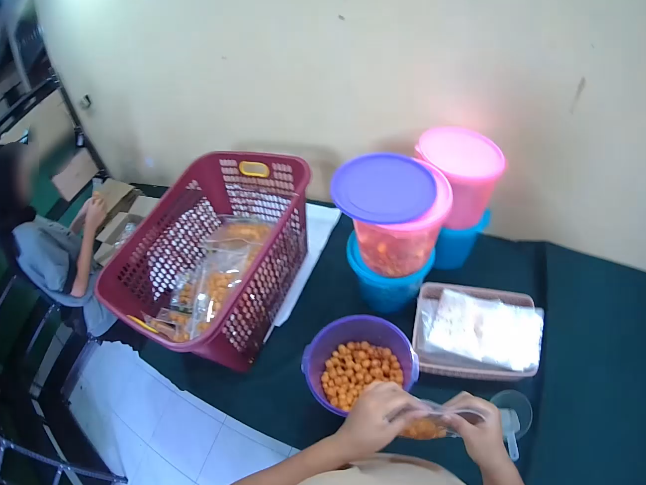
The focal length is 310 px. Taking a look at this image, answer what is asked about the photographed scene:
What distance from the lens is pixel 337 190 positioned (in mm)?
589

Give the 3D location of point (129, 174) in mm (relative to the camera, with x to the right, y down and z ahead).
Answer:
(-1189, -416, 1558)

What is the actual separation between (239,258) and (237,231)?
0.629ft

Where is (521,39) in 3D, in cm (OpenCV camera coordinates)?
(45.6, -50.3, 49.5)

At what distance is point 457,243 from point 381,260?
26.1cm

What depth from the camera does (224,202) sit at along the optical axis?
38.83 inches

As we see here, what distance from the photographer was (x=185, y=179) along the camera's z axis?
2.899ft

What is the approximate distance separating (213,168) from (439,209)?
70.1cm

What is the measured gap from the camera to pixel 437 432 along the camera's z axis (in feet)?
1.377

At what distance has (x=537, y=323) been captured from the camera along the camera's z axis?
1.973 feet

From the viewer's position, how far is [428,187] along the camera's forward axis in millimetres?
557

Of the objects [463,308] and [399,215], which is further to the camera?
[463,308]

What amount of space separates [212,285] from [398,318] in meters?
0.492

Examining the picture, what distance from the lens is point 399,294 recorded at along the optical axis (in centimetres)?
72.4

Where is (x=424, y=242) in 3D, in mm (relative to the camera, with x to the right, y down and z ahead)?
(210, -1, 611)

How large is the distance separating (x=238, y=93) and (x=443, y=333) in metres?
1.032

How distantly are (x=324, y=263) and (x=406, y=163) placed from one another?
0.459 meters

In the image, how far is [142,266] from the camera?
0.767m

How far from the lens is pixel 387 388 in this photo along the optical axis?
373 mm
